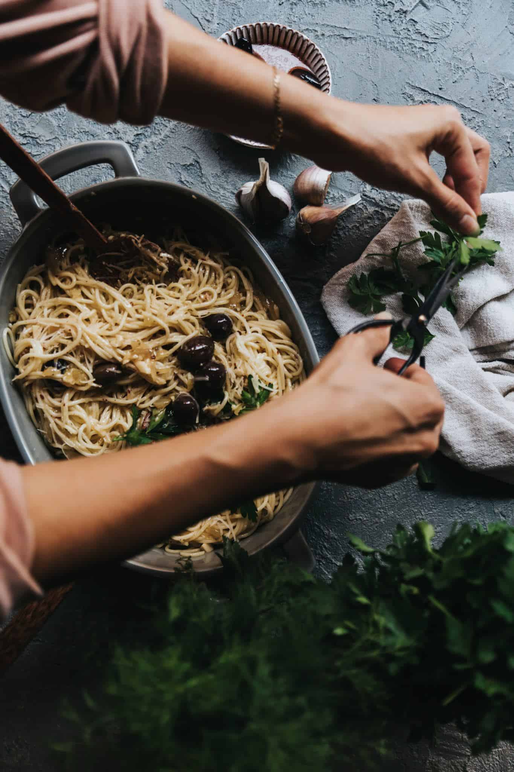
the garlic clove near (322, 220) distance from lens (centimeters) = 60.3
estimated depth of the pair of scissors (centimeters) = 49.7
distance from the pair of scissors near (421, 316) to the garlic clove near (322, 220) (centimeters) = 14.7
point (100, 641) camera range (centimeters) = 58.6
distance camera to point (405, 283) (centimeters) = 61.6
